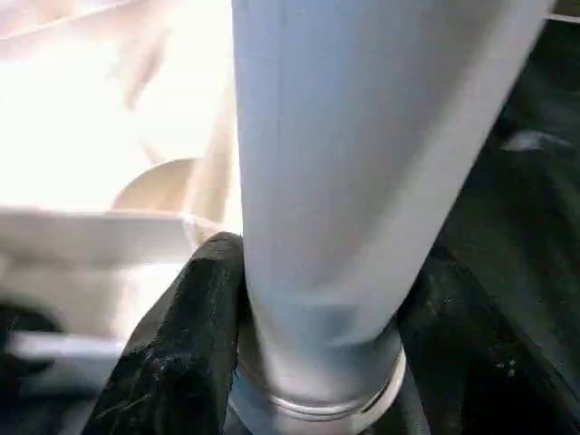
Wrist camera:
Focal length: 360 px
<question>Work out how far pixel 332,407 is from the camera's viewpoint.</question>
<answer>about 3.3 inches</answer>
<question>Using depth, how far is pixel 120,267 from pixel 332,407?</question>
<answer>about 5.6 inches</answer>
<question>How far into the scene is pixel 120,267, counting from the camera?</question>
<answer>about 7.3 inches</answer>
